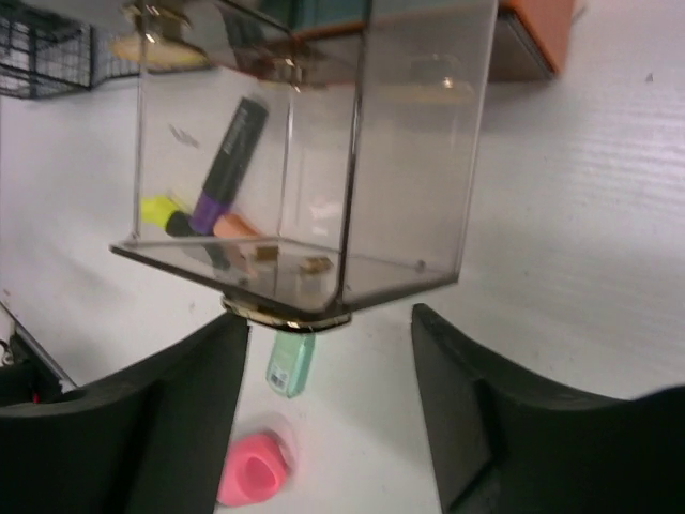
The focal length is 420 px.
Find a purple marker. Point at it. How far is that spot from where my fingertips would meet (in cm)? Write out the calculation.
Where the fingertips would meet: at (329, 315), depth ≈ 14.9 cm
Purple marker: at (222, 182), depth ≈ 29.7 cm
Ahead = object depth − fingertip depth = 29.7 − 14.9 = 14.8 cm
Right of the fingertips ≈ -8.1 cm
Down from the fingertips ≈ -7.4 cm
Straight-line distance = √(ahead² + right² + down²) = √(14.8² + (-8.1)² + (-7.4)²) = 18.4 cm
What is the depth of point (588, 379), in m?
0.177
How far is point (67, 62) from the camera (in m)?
0.472
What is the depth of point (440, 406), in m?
0.107
